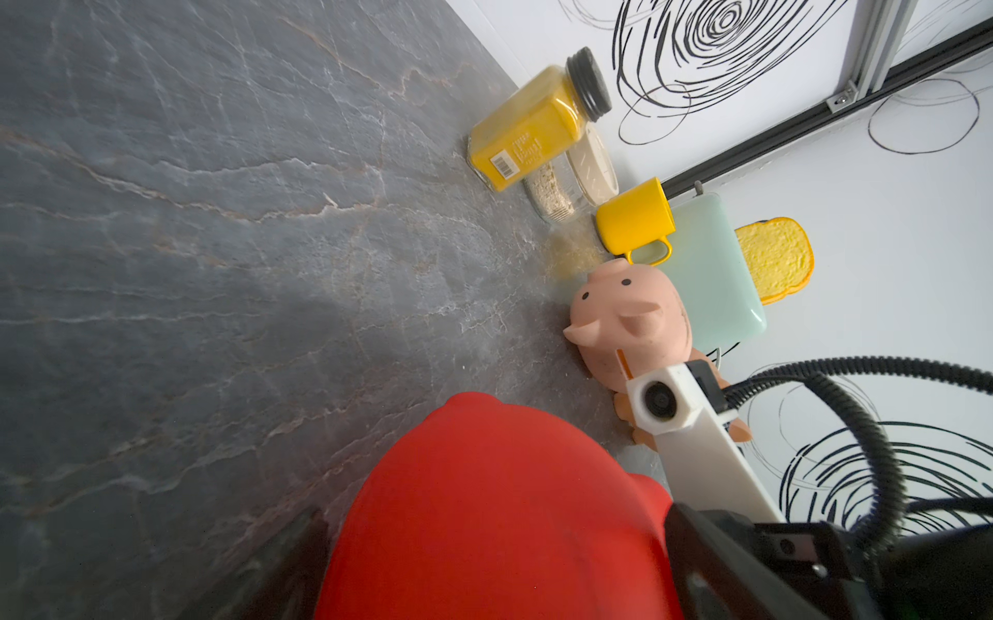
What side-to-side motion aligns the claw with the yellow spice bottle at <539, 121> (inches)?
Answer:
1.3 in to the right
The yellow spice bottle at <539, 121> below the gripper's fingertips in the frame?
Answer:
No
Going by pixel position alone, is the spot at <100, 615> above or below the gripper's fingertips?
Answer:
Below
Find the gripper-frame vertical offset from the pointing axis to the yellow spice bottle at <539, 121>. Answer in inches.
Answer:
3.6 in up
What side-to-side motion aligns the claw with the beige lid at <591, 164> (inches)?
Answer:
3.5 in to the right
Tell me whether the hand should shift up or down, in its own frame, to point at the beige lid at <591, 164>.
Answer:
Up
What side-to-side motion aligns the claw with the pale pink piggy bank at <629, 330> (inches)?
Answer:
4.4 in to the right
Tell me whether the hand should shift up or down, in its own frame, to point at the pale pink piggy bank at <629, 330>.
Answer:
Down
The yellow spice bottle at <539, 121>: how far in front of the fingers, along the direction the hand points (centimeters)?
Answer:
21.4 cm
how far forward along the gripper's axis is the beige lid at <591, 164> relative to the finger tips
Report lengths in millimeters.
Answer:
279 mm
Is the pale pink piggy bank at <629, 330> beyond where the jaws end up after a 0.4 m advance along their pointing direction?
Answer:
No
